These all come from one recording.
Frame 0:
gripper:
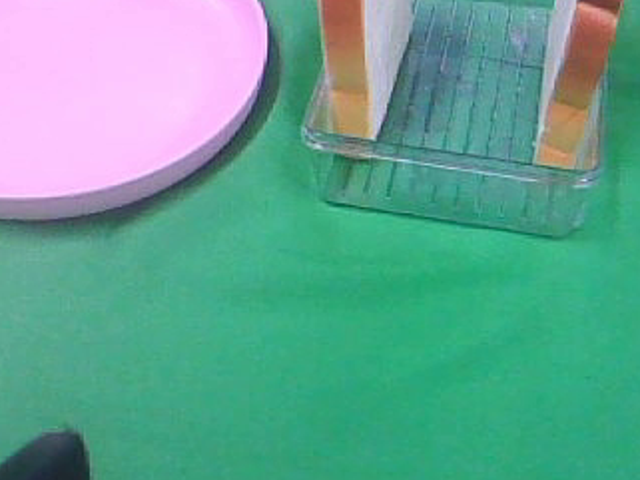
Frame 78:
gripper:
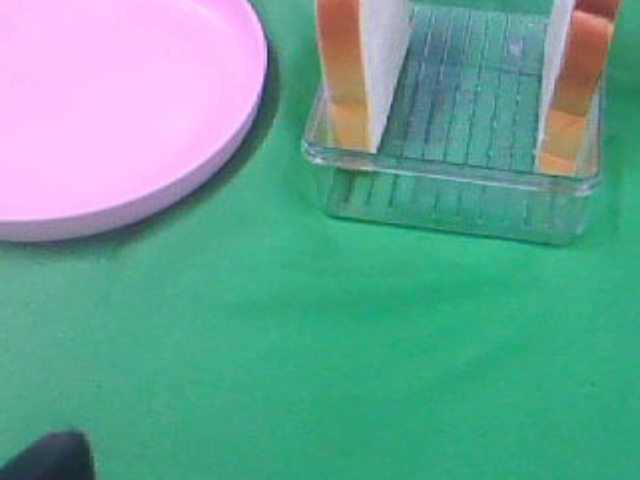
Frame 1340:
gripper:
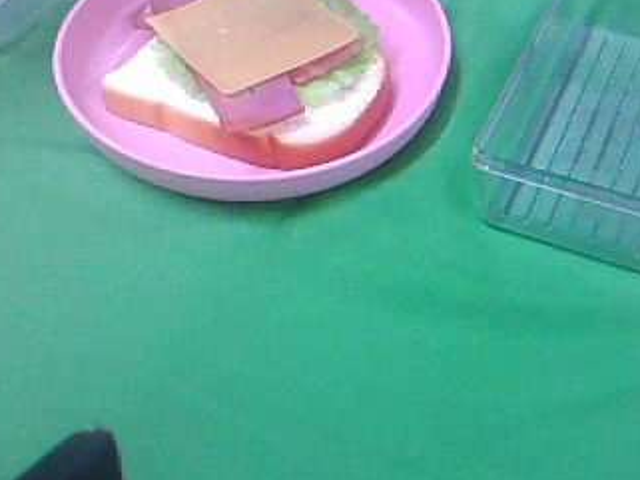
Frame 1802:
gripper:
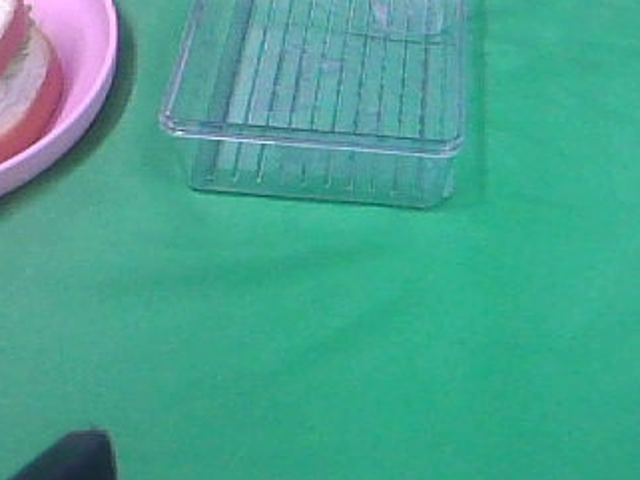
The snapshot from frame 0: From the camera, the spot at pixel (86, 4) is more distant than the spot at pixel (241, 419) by 15.7 cm.
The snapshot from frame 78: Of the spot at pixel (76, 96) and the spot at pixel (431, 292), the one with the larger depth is the spot at pixel (76, 96).
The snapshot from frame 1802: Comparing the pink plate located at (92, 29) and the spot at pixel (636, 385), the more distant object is the pink plate located at (92, 29).
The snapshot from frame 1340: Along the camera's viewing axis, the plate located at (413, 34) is 54.6 cm out.
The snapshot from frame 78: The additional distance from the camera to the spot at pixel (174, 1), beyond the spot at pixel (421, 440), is 16.8 cm.
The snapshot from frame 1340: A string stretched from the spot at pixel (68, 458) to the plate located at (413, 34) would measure 46.5 cm.
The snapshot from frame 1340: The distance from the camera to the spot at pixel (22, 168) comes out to 51.2 cm.
